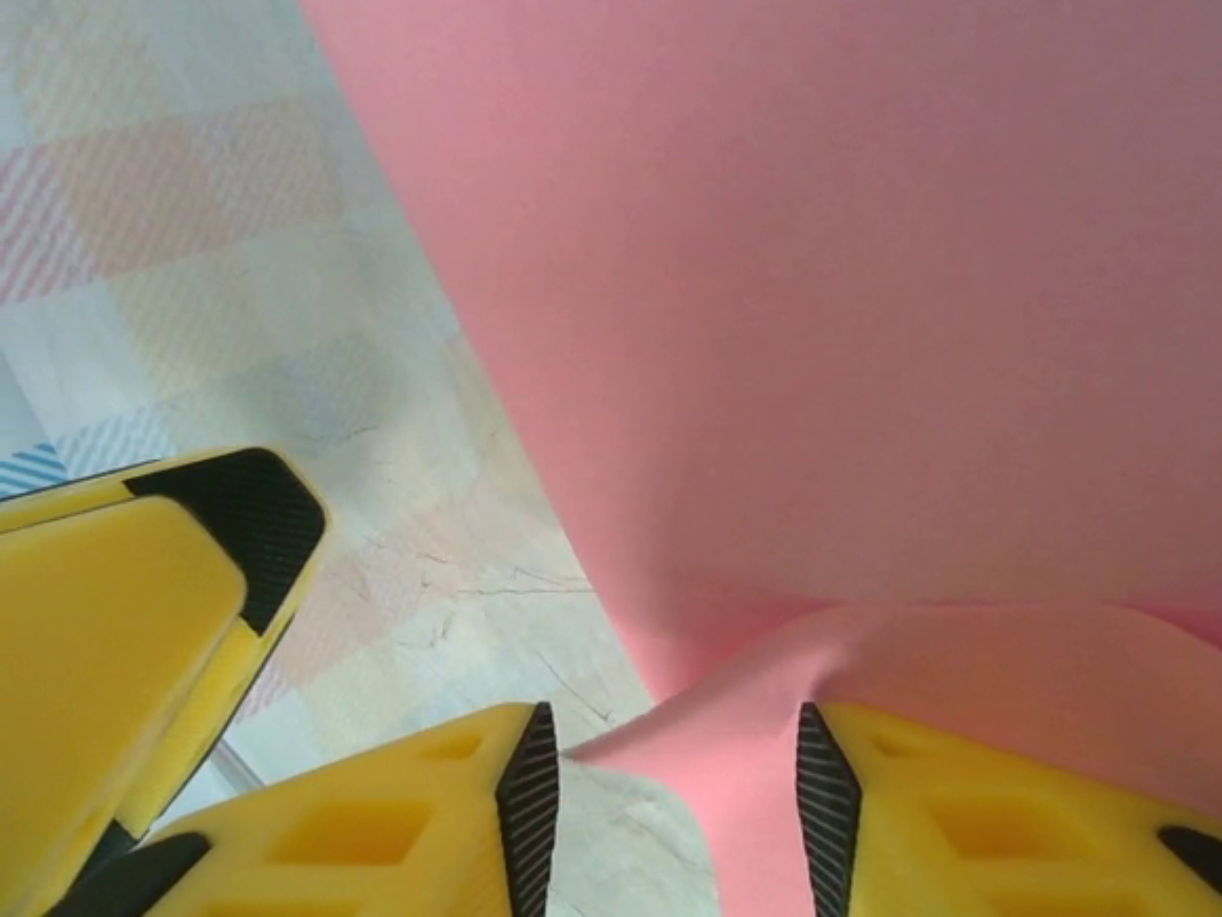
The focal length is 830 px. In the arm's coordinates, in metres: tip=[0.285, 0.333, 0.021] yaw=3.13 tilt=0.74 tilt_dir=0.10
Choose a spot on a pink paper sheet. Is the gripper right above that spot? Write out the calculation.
Pink paper sheet: at (892, 264)
Going straight down, the gripper lands at: (715, 708)
Gap right in the picture ≈ 0.012 m
Gap up in the picture ≈ 0.056 m
Picture right, in the arm's axes = (cos(yaw), sin(yaw)) = (cos(3.13), sin(3.13)) = (-1.000, 0.012)
Picture up, in the arm's axes = (-sin(yaw), cos(yaw)) = (-0.012, -1.000)
Move = gap right · picture right + gap up · picture up = 0.012 · (-1.000, 0.012) + 0.056 · (-0.012, -1.000) = (-0.013, -0.056) m
Goal = tip + move = (0.285, 0.333) + (-0.013, -0.056) = (0.272, 0.277) m
Length of the move = √((-0.013)² + (-0.056)²) = 0.057 m
Lined up (within 0.02 m)? 0.057 ≥ 0.02, so no
